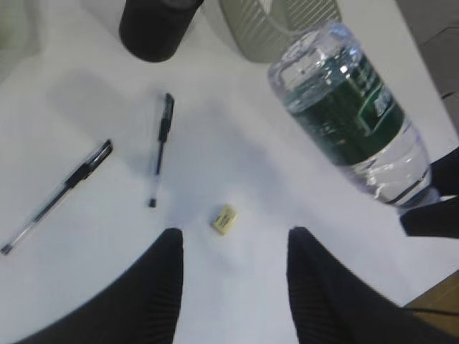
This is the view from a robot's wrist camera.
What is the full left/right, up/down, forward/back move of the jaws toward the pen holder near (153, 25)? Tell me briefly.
Approximately 0.09 m left, 0.07 m up and 0.34 m forward.
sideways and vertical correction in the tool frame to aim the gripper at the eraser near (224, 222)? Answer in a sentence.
In the end effector's frame, pointing the fingers straight at the eraser near (224, 222) calls for a shift of 0.01 m left and 0.16 m down.
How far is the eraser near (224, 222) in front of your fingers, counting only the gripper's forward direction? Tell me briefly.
0.28 m in the pointing direction.
